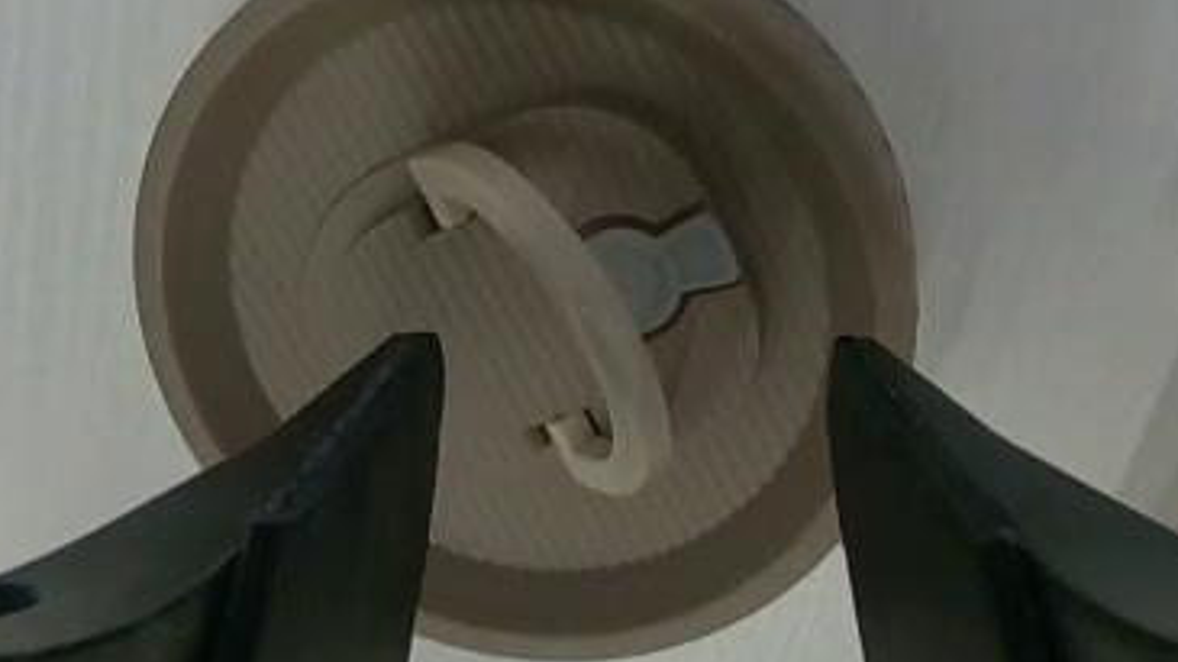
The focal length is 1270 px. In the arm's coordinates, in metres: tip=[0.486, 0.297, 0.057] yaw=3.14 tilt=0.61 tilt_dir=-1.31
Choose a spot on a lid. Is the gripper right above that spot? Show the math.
Lid: pixel (527, 130)
Going straight down, the gripper lands at: (636, 342)
Gap right in the image ≈ -0.020 m
Gap up in the image ≈ 0.020 m
Image right, in the arm's axes = (cos(yaw), sin(yaw)) = (cos(3.14), sin(3.14)) = (-1.000, 0.002)
Image up, in the arm's axes = (-sin(yaw), cos(yaw)) = (-0.002, -1.000)
Move = gap right × image right + gap up × image up = -0.020 × (-1.000, 0.002) + 0.020 × (-0.002, -1.000) = (0.020, -0.020) m
Target = tip + move = (0.486, 0.297) + (0.020, -0.020) = (0.506, 0.277) m
Distance to move = √(0.020² + (-0.020)²) = 0.028 m
Lined up (within 0.02 m)? 0.028 ≥ 0.02, so no
